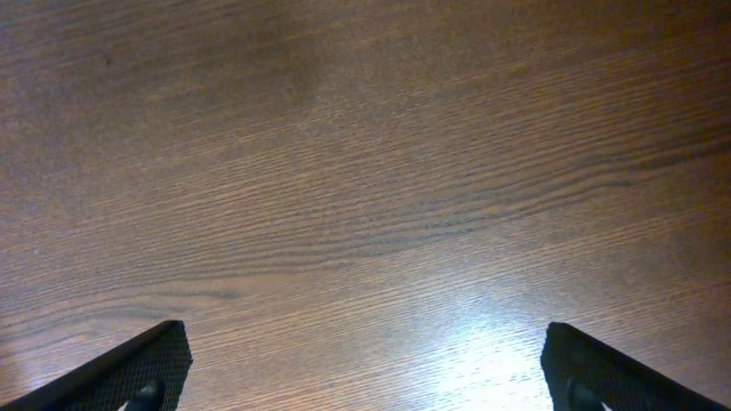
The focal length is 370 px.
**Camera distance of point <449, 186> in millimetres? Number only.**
240

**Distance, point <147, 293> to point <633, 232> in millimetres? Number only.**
323

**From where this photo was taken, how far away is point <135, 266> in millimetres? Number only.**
239

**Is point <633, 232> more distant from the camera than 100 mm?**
Yes

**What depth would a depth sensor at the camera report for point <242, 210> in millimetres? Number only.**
238

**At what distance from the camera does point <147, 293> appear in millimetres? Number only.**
240

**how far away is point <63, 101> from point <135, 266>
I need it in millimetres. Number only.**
114

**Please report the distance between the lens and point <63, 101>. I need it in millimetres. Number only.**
232

